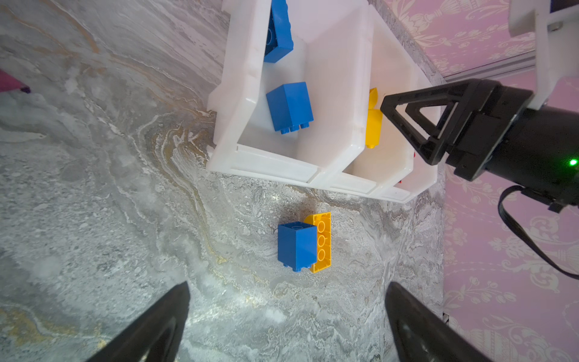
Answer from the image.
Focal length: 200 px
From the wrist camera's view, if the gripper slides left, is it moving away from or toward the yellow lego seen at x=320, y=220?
Away from

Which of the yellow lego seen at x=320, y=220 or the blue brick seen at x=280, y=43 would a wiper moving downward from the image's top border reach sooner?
The blue brick

